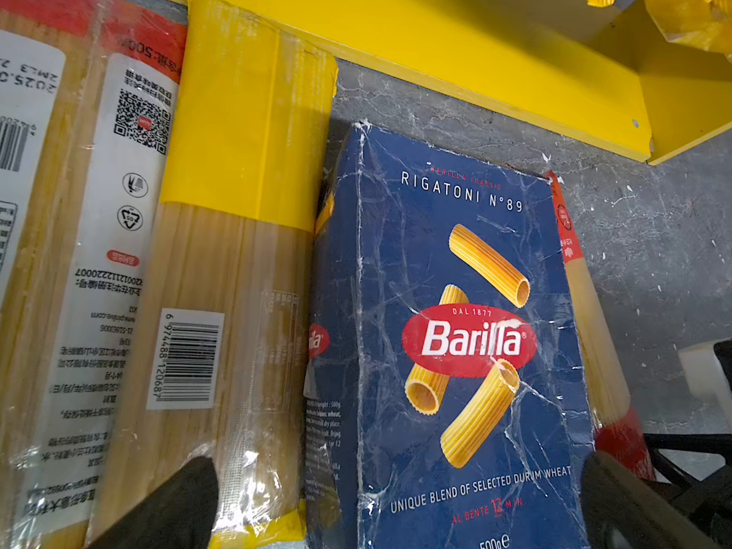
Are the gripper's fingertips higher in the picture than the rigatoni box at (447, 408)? No.
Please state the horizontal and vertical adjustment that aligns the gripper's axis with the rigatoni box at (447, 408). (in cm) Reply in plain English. To line the gripper up with the rigatoni box at (447, 408) in its own frame, it should move 2.4 cm to the right and 4.6 cm down.
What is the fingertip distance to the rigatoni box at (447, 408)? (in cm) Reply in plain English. The fingertips are 8.7 cm from the rigatoni box at (447, 408).
